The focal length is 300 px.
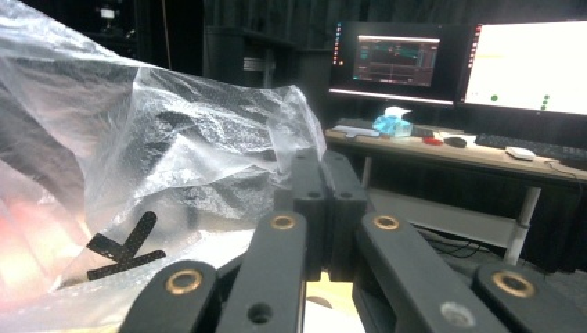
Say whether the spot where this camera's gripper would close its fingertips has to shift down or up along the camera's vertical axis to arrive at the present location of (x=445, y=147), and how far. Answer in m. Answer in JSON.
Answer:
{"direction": "up", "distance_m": 0.074}

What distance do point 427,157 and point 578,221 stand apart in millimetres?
1132

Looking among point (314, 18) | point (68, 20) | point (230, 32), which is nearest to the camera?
point (68, 20)

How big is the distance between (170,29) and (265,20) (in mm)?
799

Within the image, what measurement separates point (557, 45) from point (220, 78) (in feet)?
4.572

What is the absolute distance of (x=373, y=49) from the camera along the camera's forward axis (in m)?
1.412

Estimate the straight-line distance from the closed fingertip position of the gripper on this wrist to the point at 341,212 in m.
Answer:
0.037

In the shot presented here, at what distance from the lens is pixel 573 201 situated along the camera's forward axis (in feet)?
4.745

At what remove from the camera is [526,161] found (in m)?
1.007

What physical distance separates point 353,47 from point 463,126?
0.682m

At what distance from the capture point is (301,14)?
1839 mm

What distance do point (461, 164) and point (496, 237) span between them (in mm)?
785

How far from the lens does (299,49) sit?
1.828 meters

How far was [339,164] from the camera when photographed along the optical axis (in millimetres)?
98

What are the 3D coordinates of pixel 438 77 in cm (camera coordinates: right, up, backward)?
(65.3, 40.1, -134.8)

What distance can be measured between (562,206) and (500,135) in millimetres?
456

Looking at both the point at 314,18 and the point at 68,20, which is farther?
the point at 314,18

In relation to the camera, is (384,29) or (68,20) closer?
(68,20)

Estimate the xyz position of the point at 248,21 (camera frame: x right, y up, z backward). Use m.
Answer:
(-0.295, 0.960, -1.992)

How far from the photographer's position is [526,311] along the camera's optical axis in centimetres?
4.9

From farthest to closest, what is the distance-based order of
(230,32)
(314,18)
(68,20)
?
(314,18) > (230,32) > (68,20)

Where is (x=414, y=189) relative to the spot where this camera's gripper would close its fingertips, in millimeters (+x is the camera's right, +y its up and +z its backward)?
(635, -116, -1479)

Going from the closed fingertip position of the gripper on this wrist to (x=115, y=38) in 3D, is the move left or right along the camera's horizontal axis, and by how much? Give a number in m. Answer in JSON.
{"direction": "left", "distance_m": 0.702}

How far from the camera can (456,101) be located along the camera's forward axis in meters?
1.347

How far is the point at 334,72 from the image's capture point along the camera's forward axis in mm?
1506

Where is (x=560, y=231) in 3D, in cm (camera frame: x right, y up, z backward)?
(131.8, -31.9, -147.5)

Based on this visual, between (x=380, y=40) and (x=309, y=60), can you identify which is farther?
(x=309, y=60)
